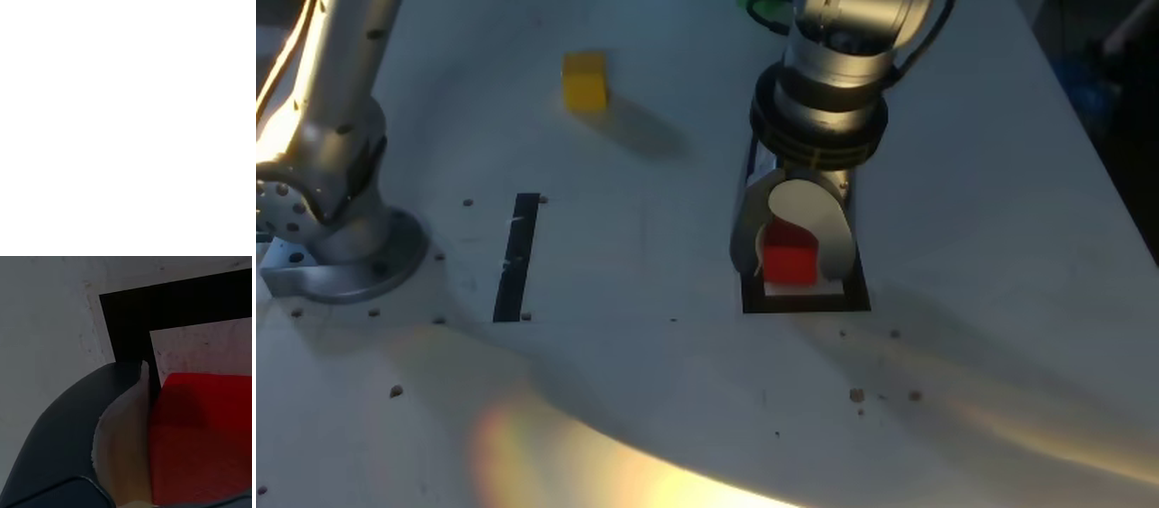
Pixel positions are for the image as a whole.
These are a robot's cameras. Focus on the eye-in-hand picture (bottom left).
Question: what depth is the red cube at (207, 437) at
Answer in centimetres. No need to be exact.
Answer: 11

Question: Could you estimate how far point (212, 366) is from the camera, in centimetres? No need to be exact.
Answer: 15

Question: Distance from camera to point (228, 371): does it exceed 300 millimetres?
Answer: Nope

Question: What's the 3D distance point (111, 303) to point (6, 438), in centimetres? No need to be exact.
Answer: 10

